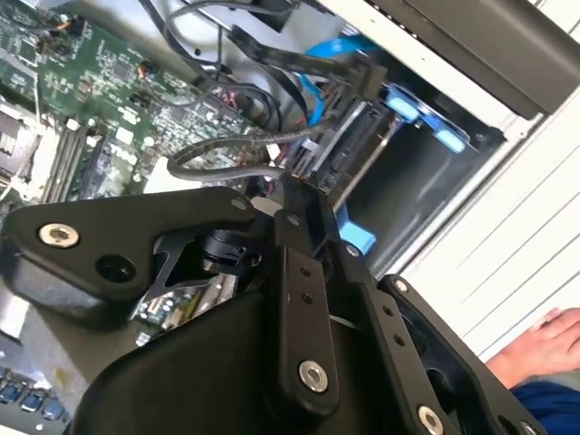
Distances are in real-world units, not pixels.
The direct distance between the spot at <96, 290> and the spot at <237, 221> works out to 5 centimetres.
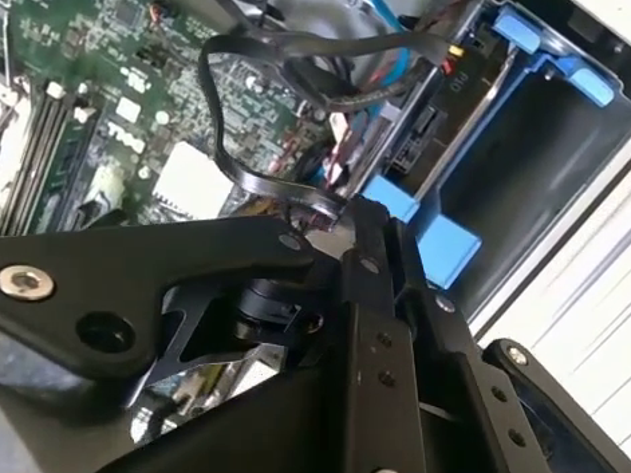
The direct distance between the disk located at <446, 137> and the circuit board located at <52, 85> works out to 26 centimetres.
